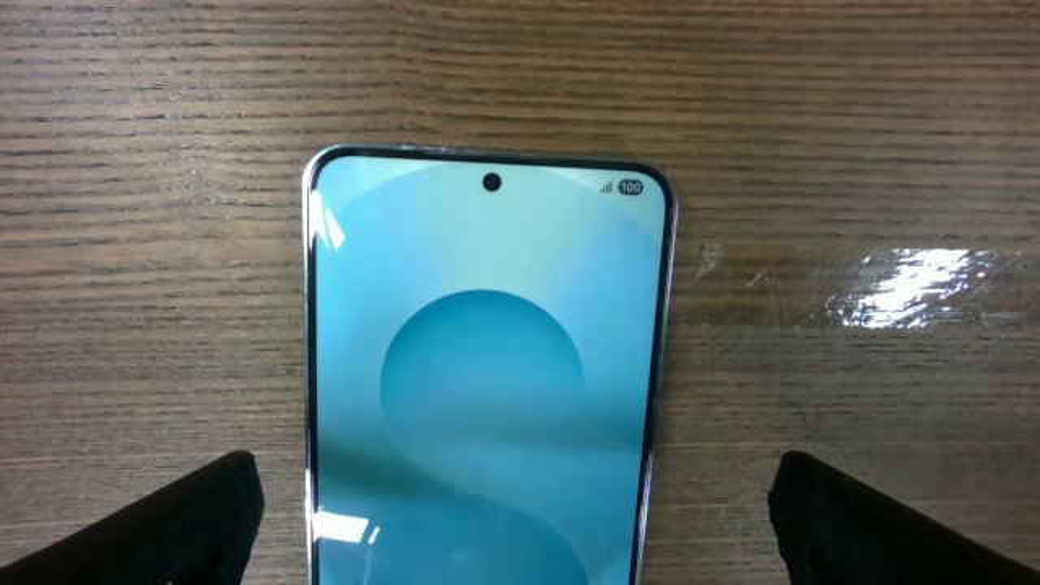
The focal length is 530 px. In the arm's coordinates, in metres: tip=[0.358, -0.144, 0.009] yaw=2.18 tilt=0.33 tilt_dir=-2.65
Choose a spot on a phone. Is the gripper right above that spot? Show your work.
Phone: pixel (486, 374)
Spot straight below the gripper: (514, 442)
Gap right in the image ~ -0.006 m
Gap up in the image ~ 0.015 m
Image right, in the arm's axes = (cos(yaw), sin(yaw)) = (cos(2.18), sin(2.18)) = (-0.572, 0.820)
Image up, in the arm's axes = (-sin(yaw), cos(yaw)) = (-0.820, -0.572)
Move = gap right * image right + gap up * image up = -0.006 * (-0.572, 0.820) + 0.015 * (-0.820, -0.572) = (-0.009, -0.013) m
Target = tip + move = (0.358, -0.144) + (-0.009, -0.013) = (0.349, -0.157) m
Distance to move = sqrt((-0.009)**2 + (-0.013)**2) = 0.016 m
Lined up (within 0.02 m)? 0.016 < 0.02, so yes
